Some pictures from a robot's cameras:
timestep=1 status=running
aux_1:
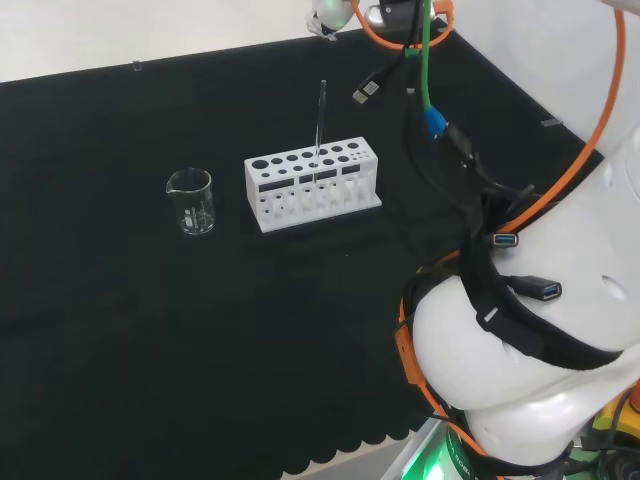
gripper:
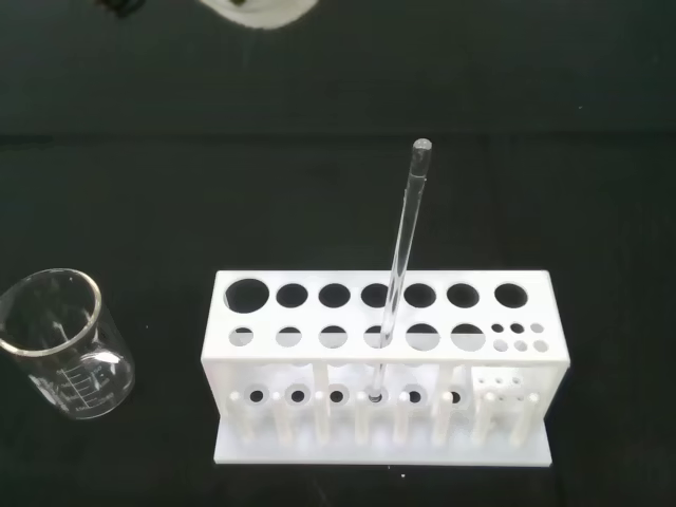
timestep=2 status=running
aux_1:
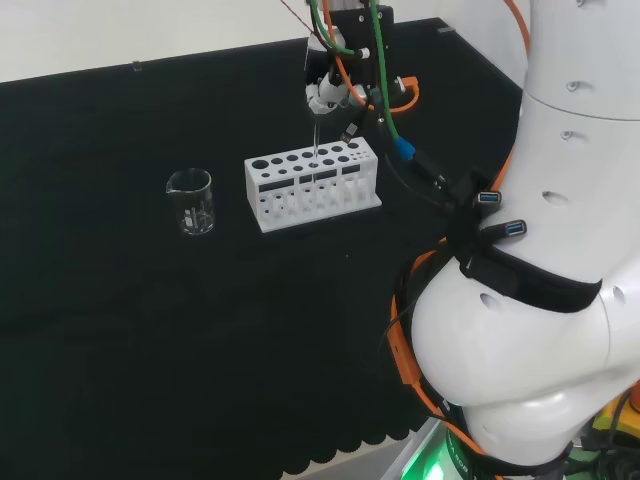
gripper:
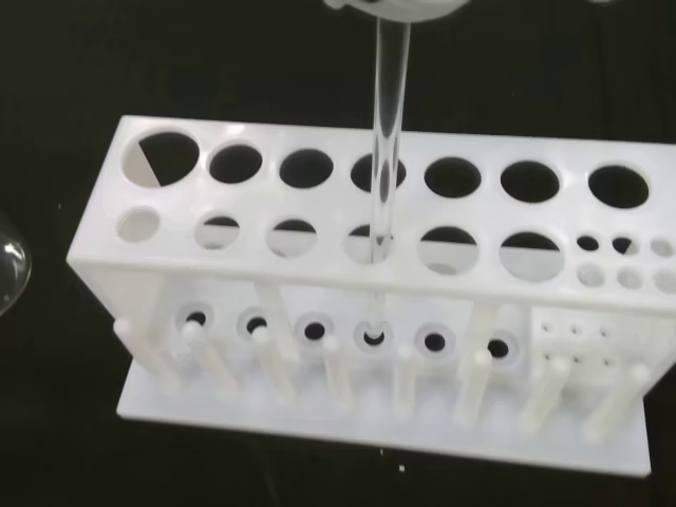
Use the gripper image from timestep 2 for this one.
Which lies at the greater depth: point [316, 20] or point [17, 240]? Point [316, 20].
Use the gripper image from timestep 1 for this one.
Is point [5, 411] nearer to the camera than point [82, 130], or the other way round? Point [5, 411].
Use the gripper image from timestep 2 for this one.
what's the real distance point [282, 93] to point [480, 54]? Roughly 126 mm.
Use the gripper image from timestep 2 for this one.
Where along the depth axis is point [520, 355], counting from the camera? Roughly 290 mm.
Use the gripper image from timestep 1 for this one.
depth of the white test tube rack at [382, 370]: Roughly 437 mm.
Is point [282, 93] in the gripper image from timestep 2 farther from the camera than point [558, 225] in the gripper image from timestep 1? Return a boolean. False
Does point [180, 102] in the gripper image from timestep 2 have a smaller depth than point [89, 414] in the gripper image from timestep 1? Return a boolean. True
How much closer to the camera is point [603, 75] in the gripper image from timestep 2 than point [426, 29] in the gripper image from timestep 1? 411 mm.
